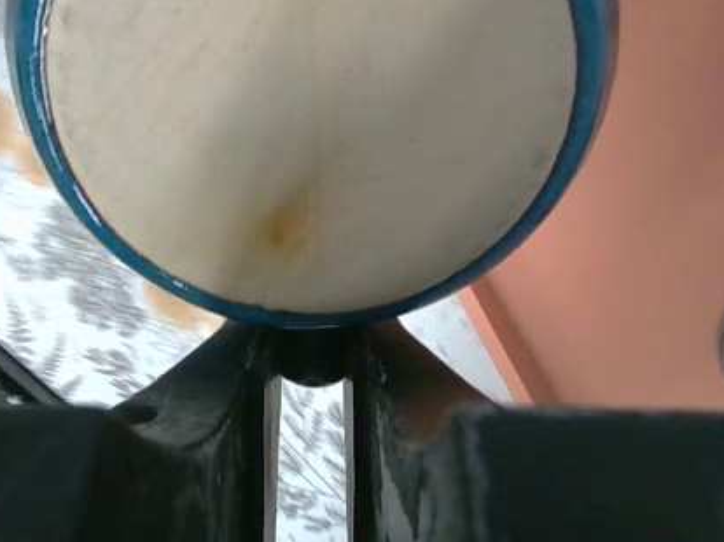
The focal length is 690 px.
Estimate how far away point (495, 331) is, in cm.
29.3
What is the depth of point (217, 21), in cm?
8.2
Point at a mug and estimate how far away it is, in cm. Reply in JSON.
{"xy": [313, 18], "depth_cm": 8.1}
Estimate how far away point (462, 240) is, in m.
0.095
